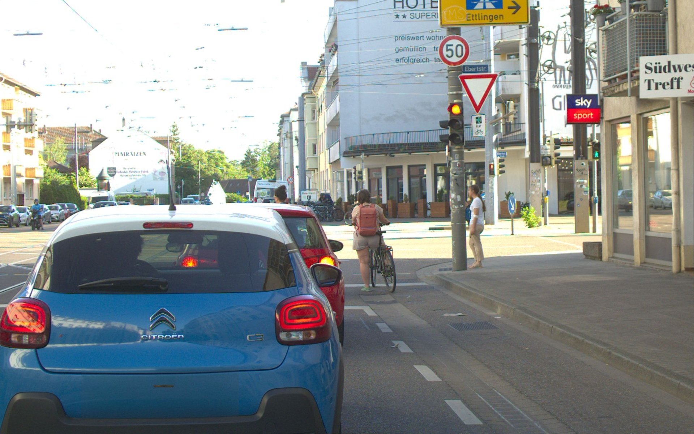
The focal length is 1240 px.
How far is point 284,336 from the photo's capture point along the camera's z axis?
5710mm

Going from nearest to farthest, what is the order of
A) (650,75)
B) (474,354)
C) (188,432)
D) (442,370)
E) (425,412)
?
1. (188,432)
2. (425,412)
3. (442,370)
4. (474,354)
5. (650,75)

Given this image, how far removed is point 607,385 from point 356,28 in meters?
65.3

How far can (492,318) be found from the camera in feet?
50.6

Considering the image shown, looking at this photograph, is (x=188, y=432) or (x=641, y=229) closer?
(x=188, y=432)

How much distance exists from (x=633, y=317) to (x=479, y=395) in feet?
14.7

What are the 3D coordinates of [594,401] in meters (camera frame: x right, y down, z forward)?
(1.85, 1.40, 9.20)

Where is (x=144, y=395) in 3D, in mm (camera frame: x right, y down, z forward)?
(-899, 817, 5568)

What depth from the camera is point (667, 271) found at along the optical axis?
2004 centimetres

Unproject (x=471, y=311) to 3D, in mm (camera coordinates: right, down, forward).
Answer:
(1707, 1312, 16607)

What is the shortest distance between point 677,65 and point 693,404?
31.8 feet

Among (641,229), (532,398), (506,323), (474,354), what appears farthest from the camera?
(641,229)

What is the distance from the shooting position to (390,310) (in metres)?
17.3

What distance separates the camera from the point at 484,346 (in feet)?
41.3

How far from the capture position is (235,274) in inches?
222

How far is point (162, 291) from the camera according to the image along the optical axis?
5.58m

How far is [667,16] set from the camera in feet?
62.5

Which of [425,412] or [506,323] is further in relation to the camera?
[506,323]

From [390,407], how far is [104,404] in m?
3.90

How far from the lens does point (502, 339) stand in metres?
13.3

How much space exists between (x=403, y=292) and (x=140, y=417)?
14901 mm

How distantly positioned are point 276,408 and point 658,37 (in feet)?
48.7
